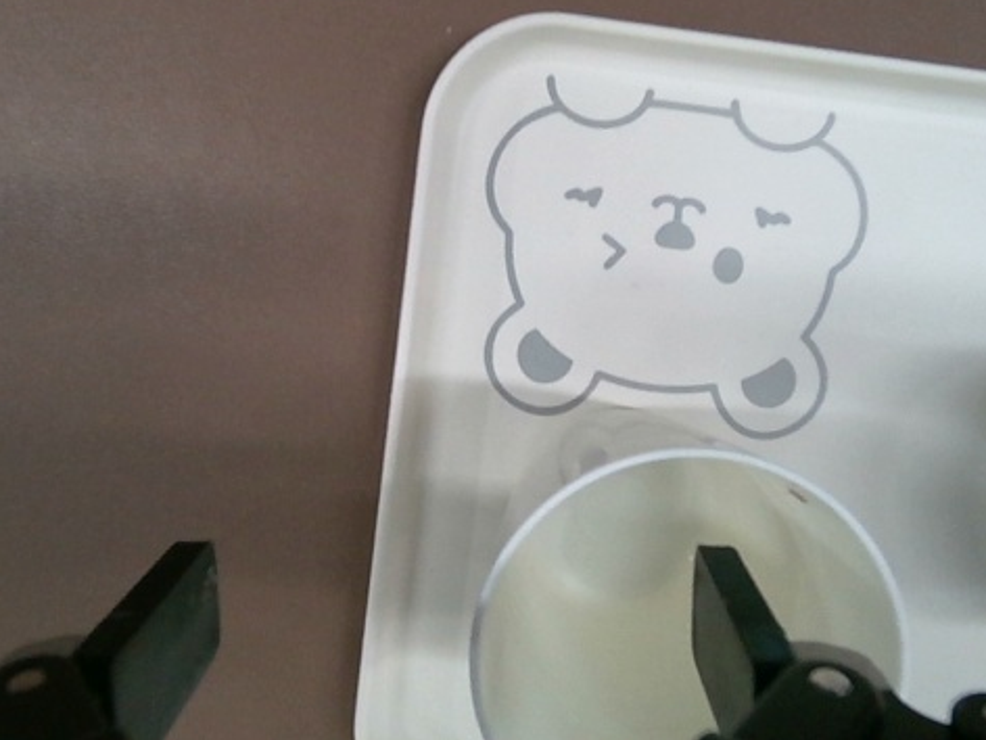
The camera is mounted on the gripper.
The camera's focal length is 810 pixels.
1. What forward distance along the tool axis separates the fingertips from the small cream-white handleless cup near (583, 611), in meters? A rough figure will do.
0.04
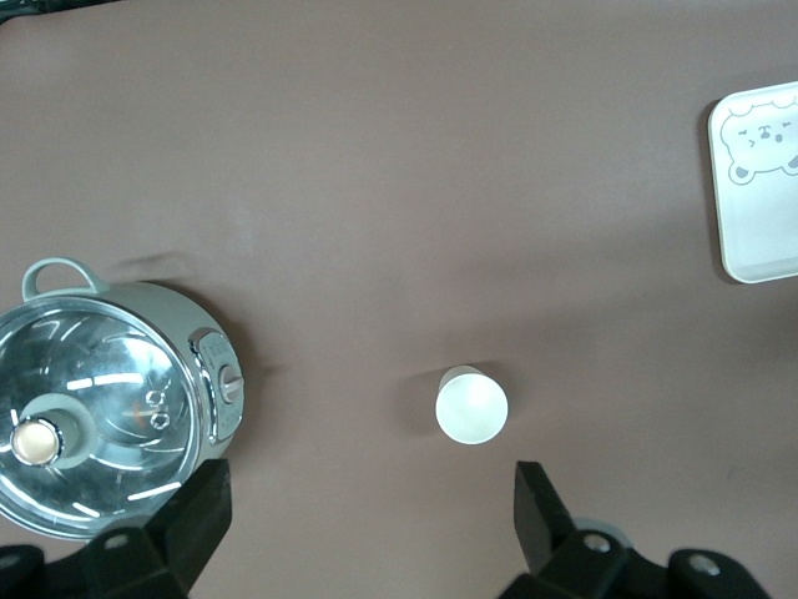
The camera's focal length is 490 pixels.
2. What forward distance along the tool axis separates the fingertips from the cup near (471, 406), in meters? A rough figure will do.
0.34
